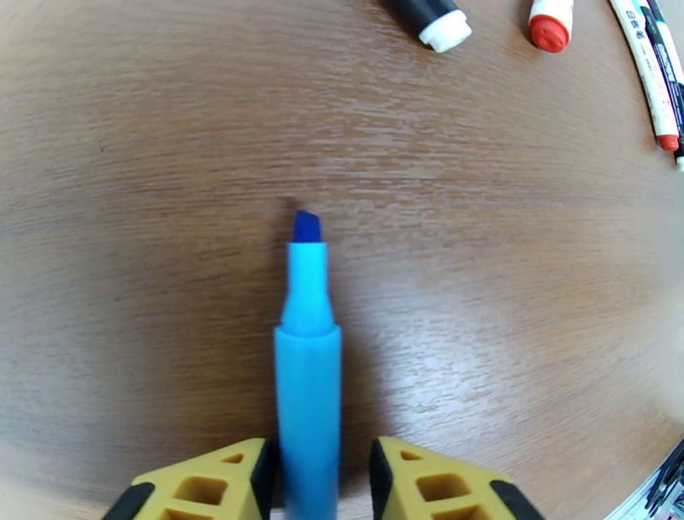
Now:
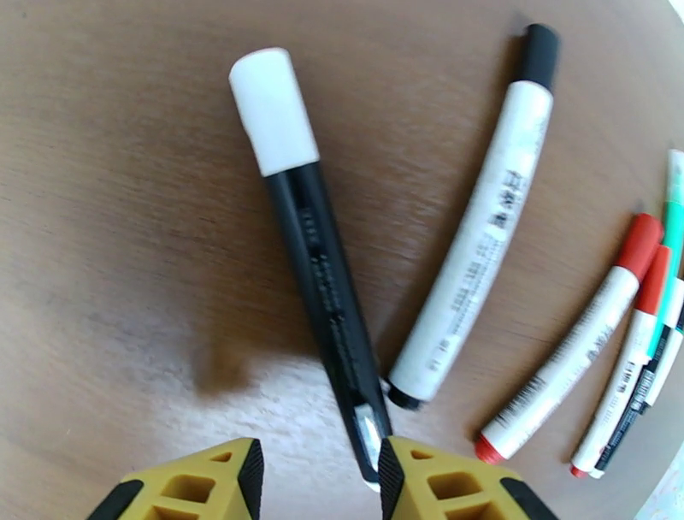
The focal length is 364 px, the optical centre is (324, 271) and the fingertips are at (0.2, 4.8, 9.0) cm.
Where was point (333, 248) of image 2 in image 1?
out of view
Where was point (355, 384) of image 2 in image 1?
out of view
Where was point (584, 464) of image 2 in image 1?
[667, 126]
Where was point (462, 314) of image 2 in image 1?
out of view
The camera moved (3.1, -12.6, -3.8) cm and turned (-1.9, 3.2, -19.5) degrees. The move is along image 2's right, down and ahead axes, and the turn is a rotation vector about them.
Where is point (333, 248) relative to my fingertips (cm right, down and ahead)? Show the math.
Match in image 1: out of view, so can't triangulate
Depth by eye ≈ 9.0 cm
Right of the camera = (x − centre x) × depth / focal length = (333 − 324) × 9.0 / 364 = 0.2 cm
Down from the camera = (y − centre y) × depth / focal length = (248 − 271) × 9.0 / 364 = -0.6 cm
From the fingertips = (right, down, depth) − fingertips = (0.2, -0.6, 9.0) − (0.2, 4.8, 9.0) = (0.0, -5.4, 0.0) cm
Is that point where the fingertips would close? no
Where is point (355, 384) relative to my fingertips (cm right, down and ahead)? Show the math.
Match in image 1: out of view, so can't triangulate
Depth by eye ≈ 9.8 cm
Right of the camera ≈ 0.9 cm
Down from the camera ≈ 3.2 cm
From the fingertips = (right, down, depth) − fingertips = (0.9, 3.2, 9.8) − (0.2, 4.8, 9.0) = (0.7, -1.6, 0.8) cm
Is that point where the fingertips would close? maybe
